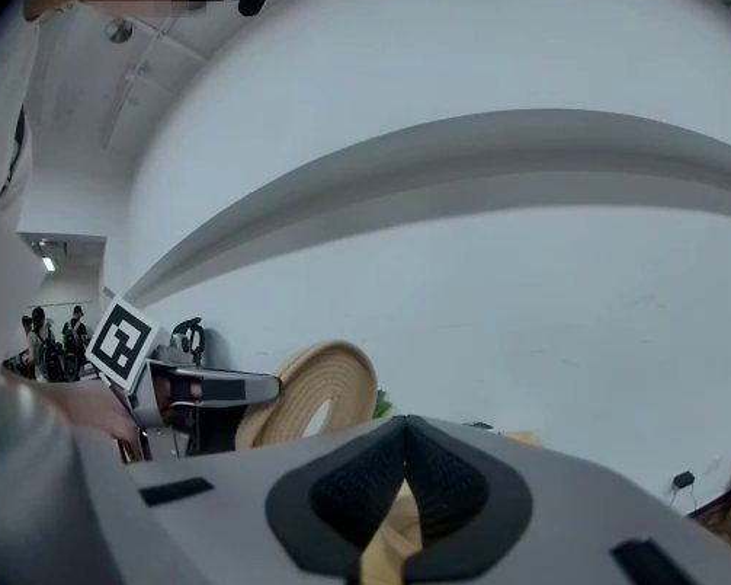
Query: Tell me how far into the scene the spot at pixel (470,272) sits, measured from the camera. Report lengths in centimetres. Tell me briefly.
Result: It's about 50.5 centimetres away.
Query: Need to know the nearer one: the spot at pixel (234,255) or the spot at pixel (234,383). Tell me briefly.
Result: That's the spot at pixel (234,383).
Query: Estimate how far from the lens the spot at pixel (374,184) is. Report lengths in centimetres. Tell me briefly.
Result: 62.2 centimetres, roughly.
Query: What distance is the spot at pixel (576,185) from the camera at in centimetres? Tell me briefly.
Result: 37.8 centimetres.
